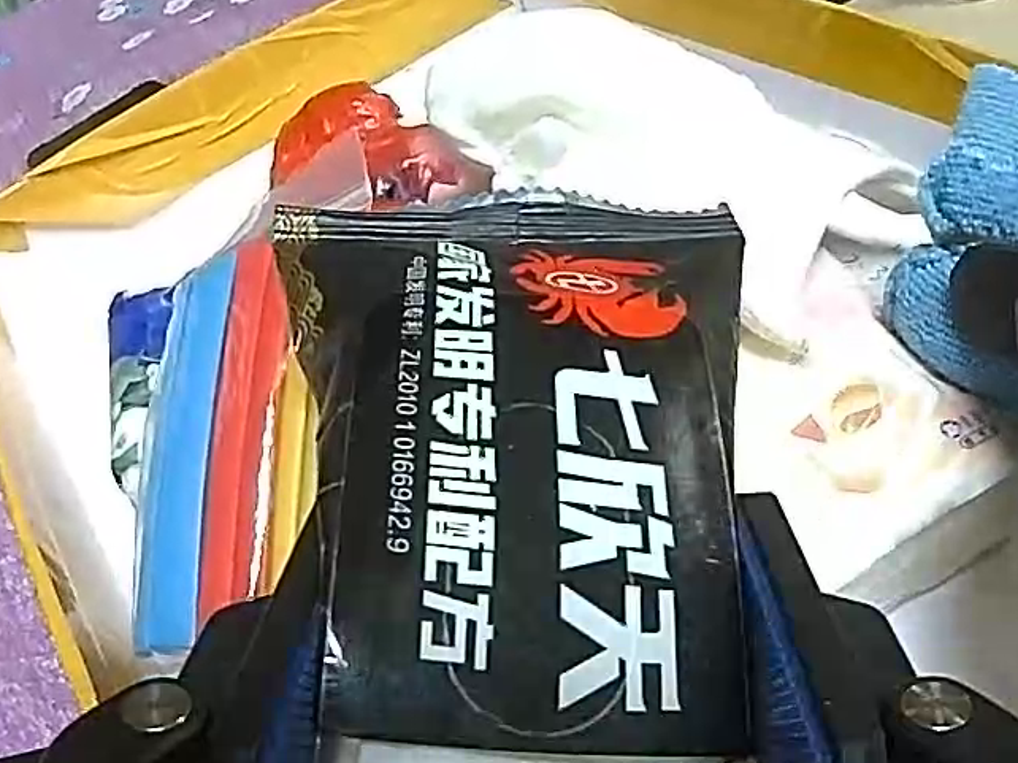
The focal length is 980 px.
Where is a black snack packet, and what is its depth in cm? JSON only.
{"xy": [516, 367], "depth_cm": 11.5}
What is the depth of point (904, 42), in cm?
23.5
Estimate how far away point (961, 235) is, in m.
0.17
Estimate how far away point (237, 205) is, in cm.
31.4
